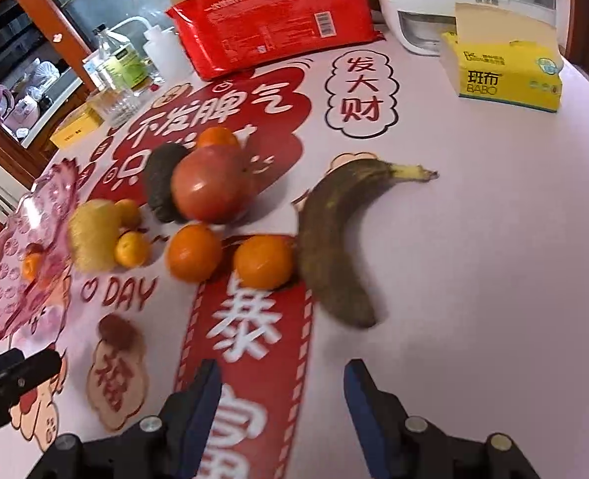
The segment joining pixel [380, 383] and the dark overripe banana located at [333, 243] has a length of 3.5 inches.
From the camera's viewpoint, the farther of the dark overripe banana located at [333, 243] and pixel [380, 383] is the dark overripe banana located at [333, 243].
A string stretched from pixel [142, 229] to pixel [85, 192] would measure 7.9 inches.
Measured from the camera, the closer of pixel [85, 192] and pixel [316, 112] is pixel [316, 112].
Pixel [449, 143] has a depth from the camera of 9.6 inches.
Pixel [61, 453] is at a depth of 1.9 inches.
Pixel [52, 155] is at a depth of 44.8 inches.
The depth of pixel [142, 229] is 11.4 inches.
